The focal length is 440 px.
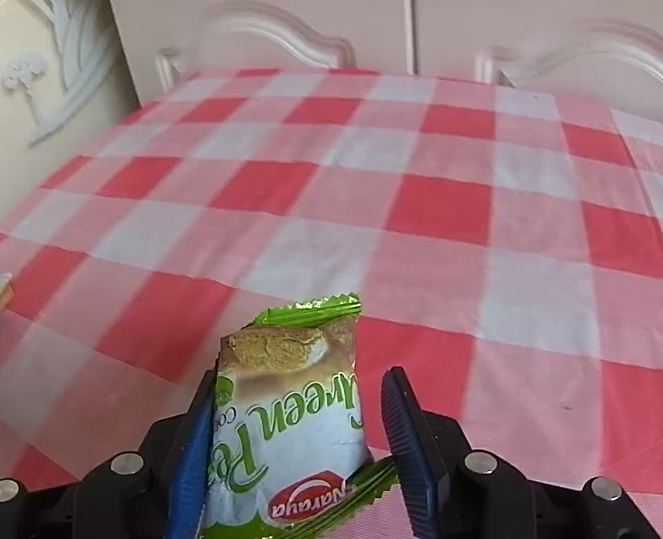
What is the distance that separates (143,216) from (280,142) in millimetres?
113

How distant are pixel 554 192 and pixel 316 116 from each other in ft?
0.634

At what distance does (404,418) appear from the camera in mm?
95

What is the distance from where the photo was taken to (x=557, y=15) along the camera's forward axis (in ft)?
0.973

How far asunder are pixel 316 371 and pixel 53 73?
629mm

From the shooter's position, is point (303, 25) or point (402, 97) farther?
point (303, 25)

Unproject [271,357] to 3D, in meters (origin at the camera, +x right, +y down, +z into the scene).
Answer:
(-0.015, 0.022, 0.105)

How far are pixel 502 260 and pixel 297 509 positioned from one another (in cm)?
15.5

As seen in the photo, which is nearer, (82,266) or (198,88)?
(82,266)

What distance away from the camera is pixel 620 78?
30.5cm

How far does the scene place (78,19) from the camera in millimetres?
478

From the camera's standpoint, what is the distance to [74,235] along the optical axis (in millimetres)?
255

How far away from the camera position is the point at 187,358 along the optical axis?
17.6 cm

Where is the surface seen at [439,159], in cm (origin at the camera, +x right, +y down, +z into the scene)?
(7.1, -7.1, 26.8)

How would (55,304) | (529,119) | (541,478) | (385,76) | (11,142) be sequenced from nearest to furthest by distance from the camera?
(541,478)
(55,304)
(529,119)
(385,76)
(11,142)

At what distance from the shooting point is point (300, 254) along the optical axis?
216mm

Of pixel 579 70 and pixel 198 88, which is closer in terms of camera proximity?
pixel 579 70

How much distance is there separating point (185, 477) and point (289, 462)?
24 millimetres

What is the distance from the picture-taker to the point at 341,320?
0.119 meters

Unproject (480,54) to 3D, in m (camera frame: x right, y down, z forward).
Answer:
(0.142, -0.201, 0.354)

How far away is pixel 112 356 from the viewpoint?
18.0 centimetres

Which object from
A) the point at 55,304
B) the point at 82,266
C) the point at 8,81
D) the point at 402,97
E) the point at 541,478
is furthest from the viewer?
the point at 8,81

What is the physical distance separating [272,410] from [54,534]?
0.057 m
